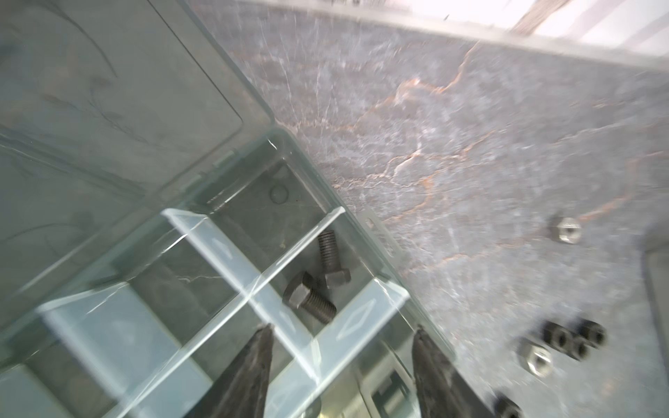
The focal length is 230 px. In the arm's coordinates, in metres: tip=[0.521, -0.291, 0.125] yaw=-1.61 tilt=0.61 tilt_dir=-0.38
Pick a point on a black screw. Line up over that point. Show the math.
Black screw: at (300, 296)
Spot straight below the gripper: (314, 292)
Gap right in the image ~ -0.010 m
Gap up in the image ~ -0.002 m
Image right, in the arm's axes = (cos(yaw), sin(yaw)) = (cos(-1.61), sin(-1.61)) = (-0.039, -0.999)
Image up, in the arm's axes = (-sin(yaw), cos(yaw)) = (0.999, -0.039)
Move = gap right * image right + gap up * image up = -0.010 * (-0.039, -0.999) + (-0.002) * (0.999, -0.039) = (-0.002, 0.010) m
New position = tip + move = (0.521, -0.291) + (-0.002, 0.010) = (0.519, -0.281) m
Length of the move = sqrt((-0.002)**2 + 0.010**2) = 0.010 m
Lined up to begin with (within 0.02 m)? 0.010 < 0.02, so yes
